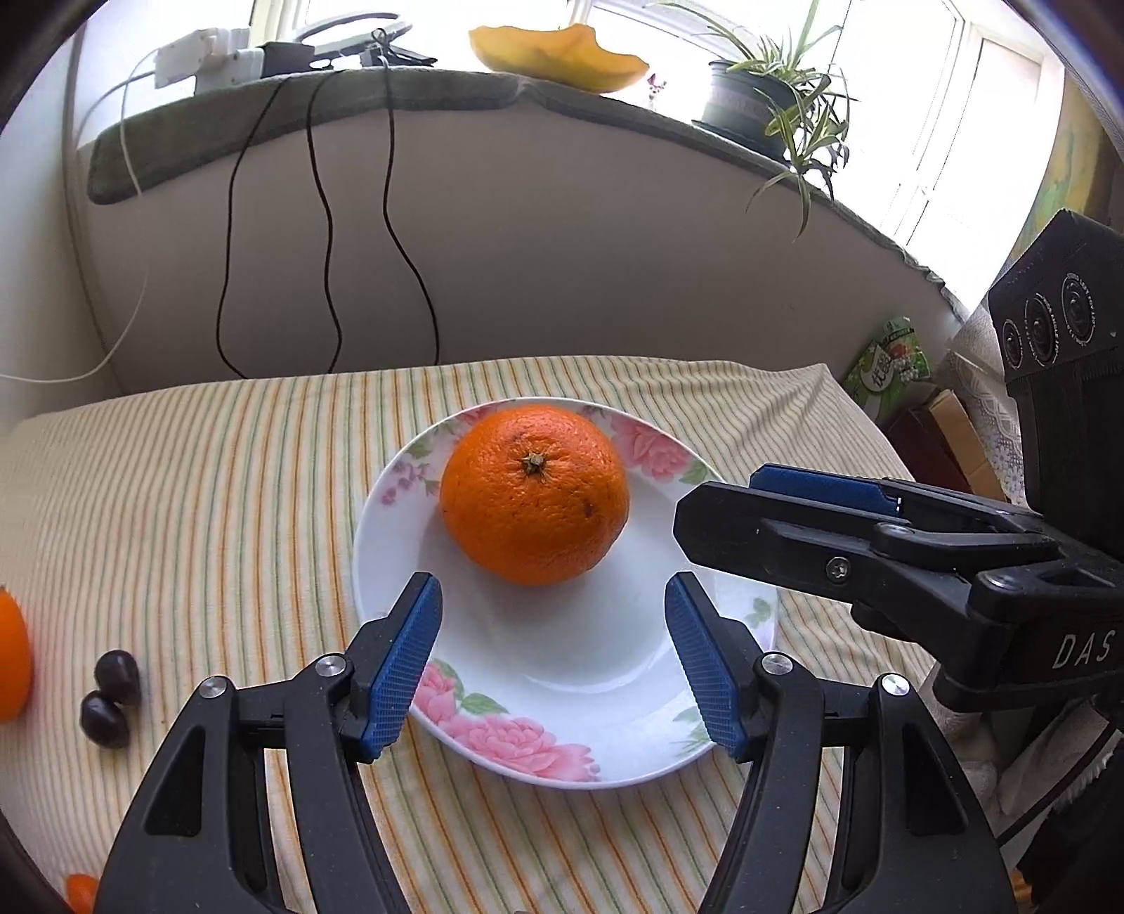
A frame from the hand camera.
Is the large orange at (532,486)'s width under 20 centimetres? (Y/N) Y
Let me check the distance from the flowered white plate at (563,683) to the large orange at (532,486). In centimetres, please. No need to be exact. About 8 centimetres, straight-line.
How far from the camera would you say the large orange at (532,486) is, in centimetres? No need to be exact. The depth is 15 centimetres.
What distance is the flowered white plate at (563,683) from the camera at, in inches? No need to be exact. About 6 inches.
